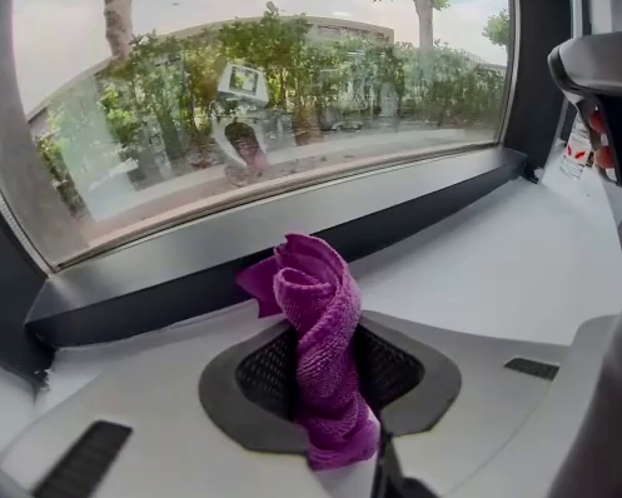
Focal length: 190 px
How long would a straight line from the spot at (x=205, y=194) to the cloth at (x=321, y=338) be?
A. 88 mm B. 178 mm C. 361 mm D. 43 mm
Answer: B. 178 mm
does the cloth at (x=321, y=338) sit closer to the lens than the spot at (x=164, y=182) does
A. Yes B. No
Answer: A. Yes
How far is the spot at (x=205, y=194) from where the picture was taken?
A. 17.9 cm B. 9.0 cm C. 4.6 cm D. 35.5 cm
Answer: A. 17.9 cm
